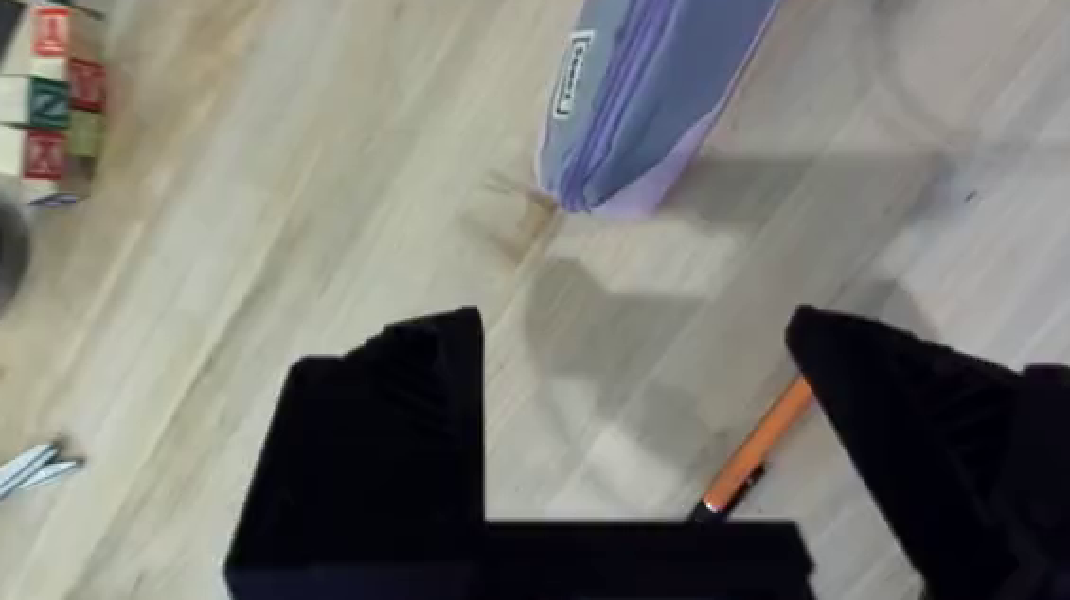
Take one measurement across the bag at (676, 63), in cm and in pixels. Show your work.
Physical span ≈ 7.8 cm
Opposite edges: (580, 15), (732, 91)
Apparent span = √((732 - 580)² + (91 - 15)²) = 170 px
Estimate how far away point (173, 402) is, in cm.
46.9
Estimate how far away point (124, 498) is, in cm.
48.6
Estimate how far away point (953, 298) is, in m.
0.317
